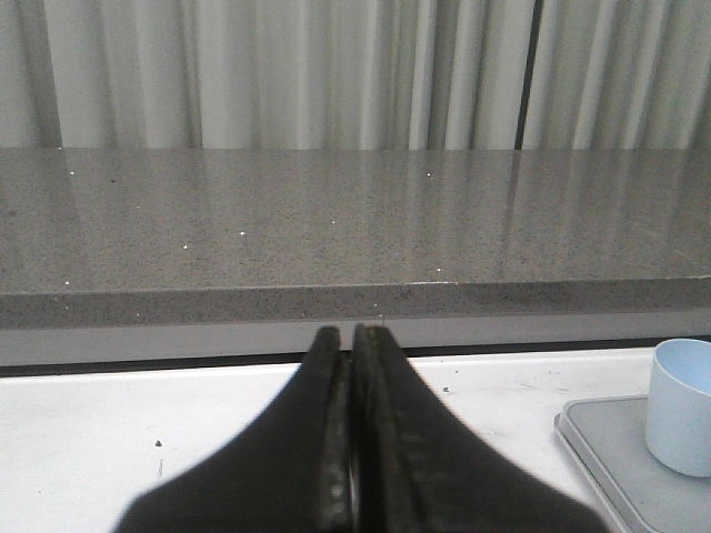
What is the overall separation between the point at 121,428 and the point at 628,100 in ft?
4.035

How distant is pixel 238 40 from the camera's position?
1.120 metres

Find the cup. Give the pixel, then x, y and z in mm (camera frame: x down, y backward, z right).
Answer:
[680,408], at (120, -395, 233)

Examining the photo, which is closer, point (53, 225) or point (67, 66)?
point (53, 225)

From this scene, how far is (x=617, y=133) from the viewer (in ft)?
4.239

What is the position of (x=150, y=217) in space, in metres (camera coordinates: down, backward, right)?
(-0.035, -0.762, -0.287)

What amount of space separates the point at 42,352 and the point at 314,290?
29.6 cm

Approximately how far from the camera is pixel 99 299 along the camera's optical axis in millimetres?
559

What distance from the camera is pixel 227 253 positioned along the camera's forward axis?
0.652 metres

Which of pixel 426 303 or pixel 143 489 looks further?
pixel 426 303

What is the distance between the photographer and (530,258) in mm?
658

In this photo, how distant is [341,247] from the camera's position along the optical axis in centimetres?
67.7

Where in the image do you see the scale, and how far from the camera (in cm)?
(606, 455), 43.6 cm

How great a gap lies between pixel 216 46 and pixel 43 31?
33.6 cm

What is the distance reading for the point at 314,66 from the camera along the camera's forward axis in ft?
3.784

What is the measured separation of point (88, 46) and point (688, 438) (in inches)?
45.66

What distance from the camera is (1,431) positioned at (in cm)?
50.4

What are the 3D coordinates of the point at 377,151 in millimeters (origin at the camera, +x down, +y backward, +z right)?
(-194, -1171, 45)

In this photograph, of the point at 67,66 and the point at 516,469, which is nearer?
the point at 516,469
